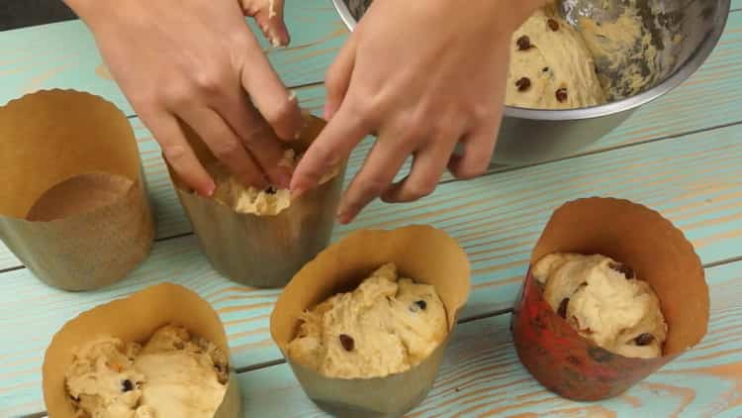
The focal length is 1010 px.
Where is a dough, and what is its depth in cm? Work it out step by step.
Position in the image: (372, 329)
Opposite edges: (287, 353), (443, 307)
Span in the image = sqrt((443 - 287)^2 + (353 - 307)^2) = 163 px
Real span ≈ 7.7 cm
Depth = focal length * real span / span in the image = 1010 * 7.7 / 163 = 47.7 cm
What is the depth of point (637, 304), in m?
0.484
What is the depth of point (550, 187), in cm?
57.3
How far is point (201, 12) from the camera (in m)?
0.440
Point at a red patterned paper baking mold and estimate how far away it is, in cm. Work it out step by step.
Position in the image: (571, 354)
Opposite edges: (511, 318), (628, 387)
Span in the image = sqrt((628 - 511)^2 + (387 - 318)^2) = 136 px
Real span ≈ 6.3 cm
Depth = focal length * real span / span in the image = 1010 * 6.3 / 136 = 46.8 cm
